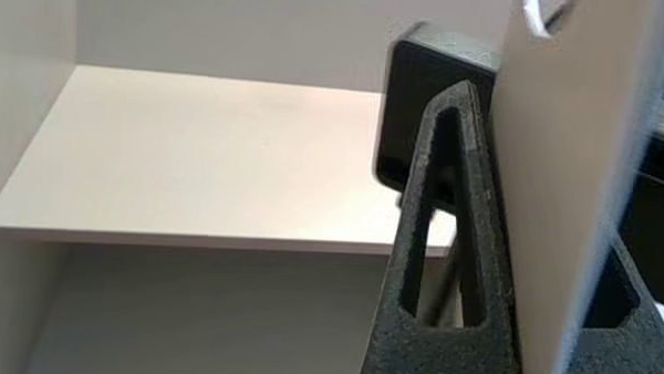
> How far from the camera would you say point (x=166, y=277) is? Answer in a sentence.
Its depth is about 123.1 centimeters.
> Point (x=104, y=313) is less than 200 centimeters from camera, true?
Yep
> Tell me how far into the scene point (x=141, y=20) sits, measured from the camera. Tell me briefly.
105.6 centimeters or so.
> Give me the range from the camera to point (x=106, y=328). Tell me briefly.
Looks like 112.9 centimeters.
